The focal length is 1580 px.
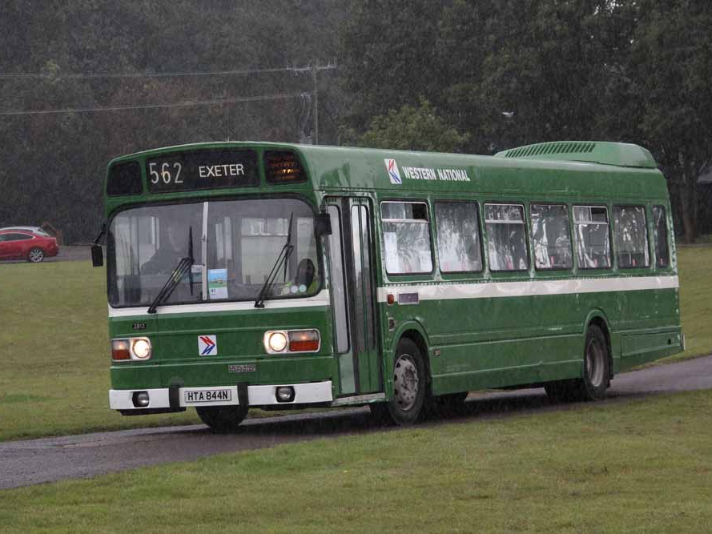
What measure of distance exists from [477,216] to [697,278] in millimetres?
32179

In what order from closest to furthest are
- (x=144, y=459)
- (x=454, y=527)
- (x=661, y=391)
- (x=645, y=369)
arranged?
(x=454, y=527), (x=144, y=459), (x=661, y=391), (x=645, y=369)

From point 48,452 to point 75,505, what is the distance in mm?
4610

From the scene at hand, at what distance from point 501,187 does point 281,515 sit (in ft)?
32.2

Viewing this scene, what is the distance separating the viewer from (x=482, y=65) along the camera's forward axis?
78.2m

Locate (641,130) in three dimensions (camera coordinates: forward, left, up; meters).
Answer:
(73.72, -13.33, 6.40)

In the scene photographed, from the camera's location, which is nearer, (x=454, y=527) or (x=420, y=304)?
(x=454, y=527)

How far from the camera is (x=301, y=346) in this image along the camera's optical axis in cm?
1570

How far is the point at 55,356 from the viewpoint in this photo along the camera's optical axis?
111 ft

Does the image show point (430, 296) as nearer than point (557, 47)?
Yes

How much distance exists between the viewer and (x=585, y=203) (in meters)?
21.0

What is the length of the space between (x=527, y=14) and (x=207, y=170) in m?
61.7

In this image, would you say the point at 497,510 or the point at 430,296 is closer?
the point at 497,510

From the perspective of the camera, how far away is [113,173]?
55.3ft

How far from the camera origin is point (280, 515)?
32.8ft

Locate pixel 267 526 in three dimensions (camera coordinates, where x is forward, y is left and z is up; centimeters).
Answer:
(957, 54, -157)

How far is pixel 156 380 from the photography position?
53.0ft

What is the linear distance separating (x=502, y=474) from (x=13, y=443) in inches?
274

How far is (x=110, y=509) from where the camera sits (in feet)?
34.2

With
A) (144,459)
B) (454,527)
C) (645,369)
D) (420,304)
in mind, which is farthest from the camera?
(645,369)

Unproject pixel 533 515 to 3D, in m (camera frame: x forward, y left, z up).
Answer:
(9.78, -1.10, -1.54)

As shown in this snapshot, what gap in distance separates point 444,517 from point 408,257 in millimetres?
7688

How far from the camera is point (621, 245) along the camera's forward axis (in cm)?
2196
